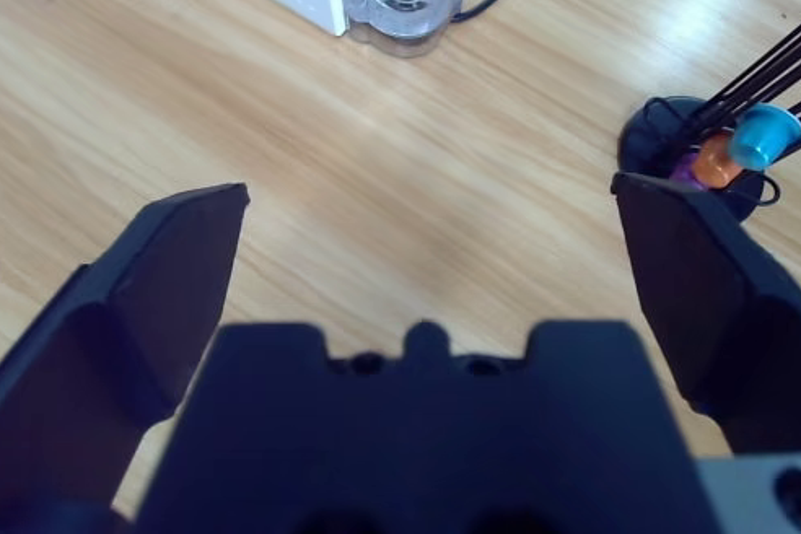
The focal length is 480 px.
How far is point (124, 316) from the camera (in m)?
0.078
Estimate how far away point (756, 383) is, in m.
0.079
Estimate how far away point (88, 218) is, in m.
0.328
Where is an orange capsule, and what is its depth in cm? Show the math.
Location: (717, 168)
Endpoints: (702, 146), (734, 178)
Span in pixels = sqrt((734 - 702)^2 + (178 - 146)^2) = 45 px
Actual span ≈ 2.7 cm
Depth = focal length * actual span / span in pixels = 480 * 2.7 / 45 = 28.8 cm
